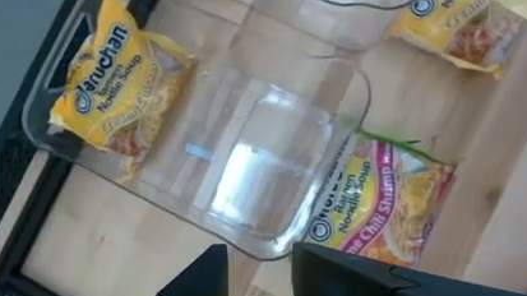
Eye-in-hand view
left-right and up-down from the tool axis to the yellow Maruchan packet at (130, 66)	Left by 9 cm, up by 3 cm
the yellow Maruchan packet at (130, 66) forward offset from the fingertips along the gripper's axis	28 cm
